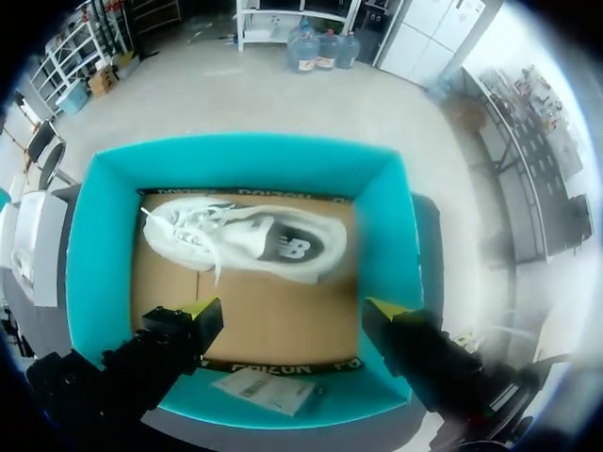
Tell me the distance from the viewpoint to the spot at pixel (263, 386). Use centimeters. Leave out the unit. 18.4
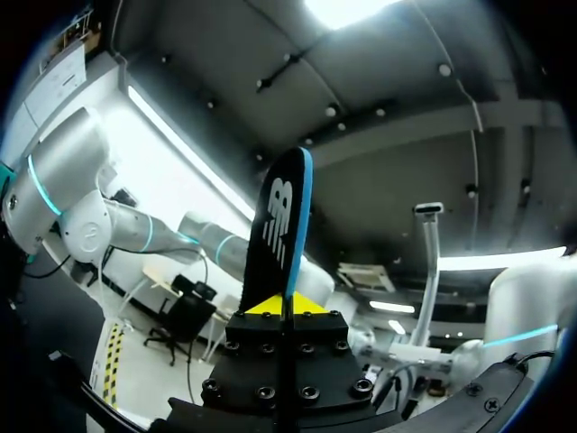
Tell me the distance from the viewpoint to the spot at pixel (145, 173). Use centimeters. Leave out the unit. 226.3
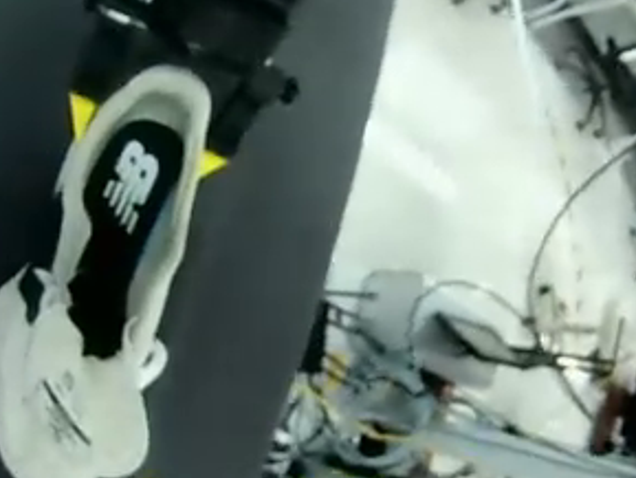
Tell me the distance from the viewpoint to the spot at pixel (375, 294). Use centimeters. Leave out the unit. 118.2
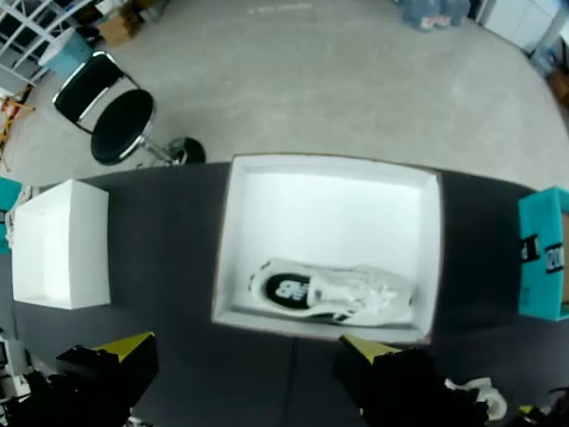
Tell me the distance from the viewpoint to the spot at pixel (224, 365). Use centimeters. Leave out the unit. 45.3
